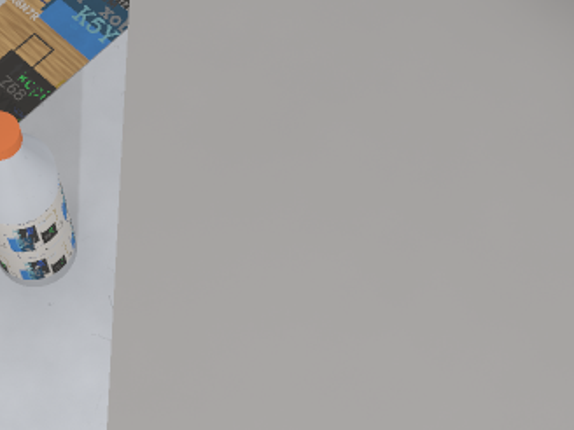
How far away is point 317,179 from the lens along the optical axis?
0.44 meters

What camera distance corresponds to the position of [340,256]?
43.0 centimetres

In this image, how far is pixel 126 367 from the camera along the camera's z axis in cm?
41.3

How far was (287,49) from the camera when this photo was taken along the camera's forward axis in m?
0.46

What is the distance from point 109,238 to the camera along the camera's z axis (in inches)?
42.69

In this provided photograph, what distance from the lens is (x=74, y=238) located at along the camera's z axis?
41.80 inches
